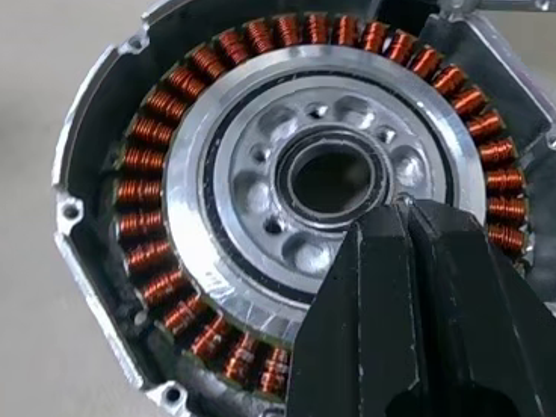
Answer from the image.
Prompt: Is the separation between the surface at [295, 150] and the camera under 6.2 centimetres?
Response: nope

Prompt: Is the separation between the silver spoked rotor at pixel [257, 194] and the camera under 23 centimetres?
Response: yep

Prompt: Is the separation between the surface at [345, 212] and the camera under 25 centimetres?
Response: yep

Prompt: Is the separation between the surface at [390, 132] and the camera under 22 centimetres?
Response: yep

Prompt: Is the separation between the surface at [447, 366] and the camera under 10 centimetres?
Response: yep

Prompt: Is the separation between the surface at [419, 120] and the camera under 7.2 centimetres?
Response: nope

